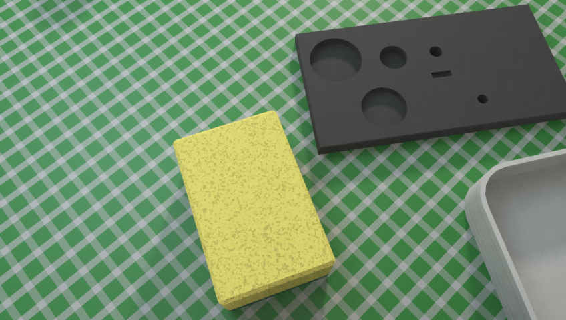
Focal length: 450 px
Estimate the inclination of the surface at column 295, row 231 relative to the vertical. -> approx. 90 degrees
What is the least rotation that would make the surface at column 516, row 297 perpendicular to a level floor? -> approx. 0 degrees
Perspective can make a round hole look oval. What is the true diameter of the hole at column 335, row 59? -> approx. 4 cm
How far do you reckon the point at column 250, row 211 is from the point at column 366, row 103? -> approx. 12 cm
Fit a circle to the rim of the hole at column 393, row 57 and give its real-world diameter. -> approx. 2 cm
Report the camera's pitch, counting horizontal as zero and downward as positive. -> approx. 66 degrees
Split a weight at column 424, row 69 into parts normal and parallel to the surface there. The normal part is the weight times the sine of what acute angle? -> approx. 90 degrees
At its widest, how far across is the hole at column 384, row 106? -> approx. 3 cm
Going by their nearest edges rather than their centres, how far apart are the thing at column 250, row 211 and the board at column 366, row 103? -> approx. 2 cm
